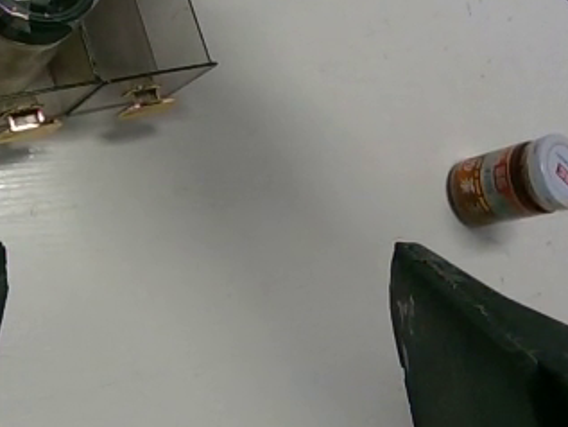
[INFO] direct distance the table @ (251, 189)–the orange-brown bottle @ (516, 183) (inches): 8.6
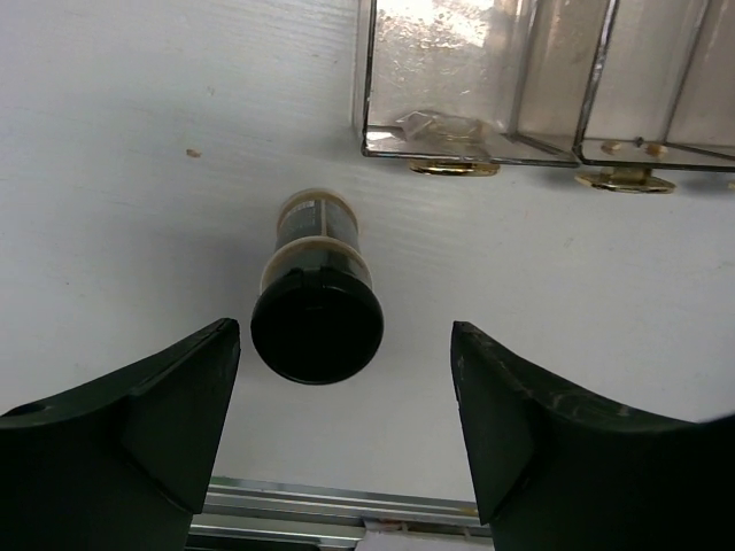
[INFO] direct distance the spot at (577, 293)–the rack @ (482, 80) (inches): 5.2
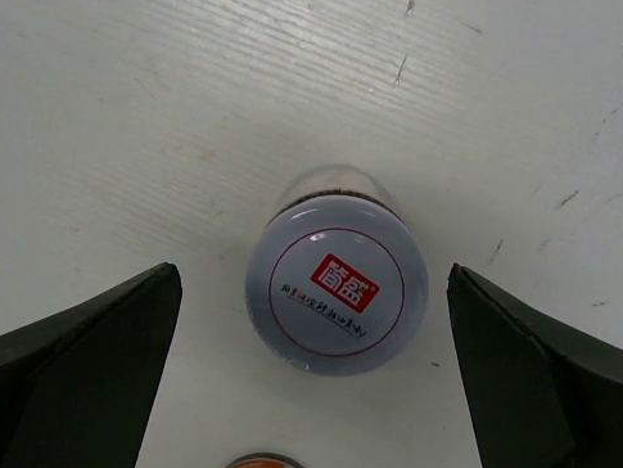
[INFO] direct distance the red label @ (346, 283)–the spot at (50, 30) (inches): 7.7
